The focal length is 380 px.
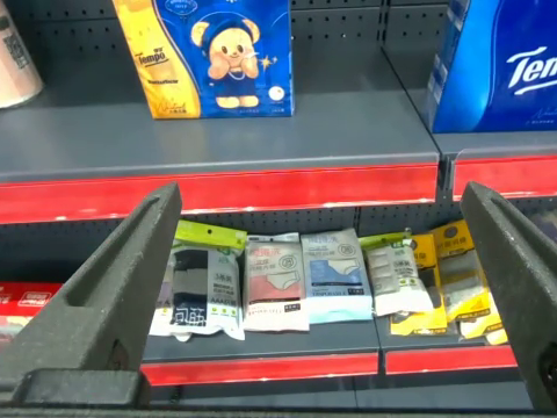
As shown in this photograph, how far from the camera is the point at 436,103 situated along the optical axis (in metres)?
0.39

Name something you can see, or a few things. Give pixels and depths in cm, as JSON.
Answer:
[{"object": "blue-and-yellow tissue pack", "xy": [216, 52], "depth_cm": 38.1}, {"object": "blue pack", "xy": [529, 64], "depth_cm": 34.6}]

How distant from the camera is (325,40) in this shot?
0.58m

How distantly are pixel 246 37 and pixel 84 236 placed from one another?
617mm

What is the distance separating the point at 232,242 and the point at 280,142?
448 millimetres

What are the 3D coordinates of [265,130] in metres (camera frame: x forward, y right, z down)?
(0.416, -0.014, -0.087)

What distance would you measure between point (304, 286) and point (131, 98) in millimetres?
461

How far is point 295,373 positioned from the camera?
0.70 meters

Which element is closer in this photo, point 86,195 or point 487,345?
point 86,195

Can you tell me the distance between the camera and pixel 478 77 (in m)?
0.35

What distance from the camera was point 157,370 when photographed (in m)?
0.68

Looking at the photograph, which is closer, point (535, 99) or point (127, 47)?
point (535, 99)

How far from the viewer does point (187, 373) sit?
69.3 cm

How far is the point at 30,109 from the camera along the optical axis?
47.5cm

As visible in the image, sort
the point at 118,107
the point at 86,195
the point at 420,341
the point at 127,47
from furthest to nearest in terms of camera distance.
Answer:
the point at 420,341 > the point at 127,47 > the point at 118,107 > the point at 86,195

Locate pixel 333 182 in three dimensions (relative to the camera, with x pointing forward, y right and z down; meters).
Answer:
(0.371, 0.055, -0.026)

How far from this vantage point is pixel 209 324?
27.14 inches

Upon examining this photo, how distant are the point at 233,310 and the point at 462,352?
0.46 metres
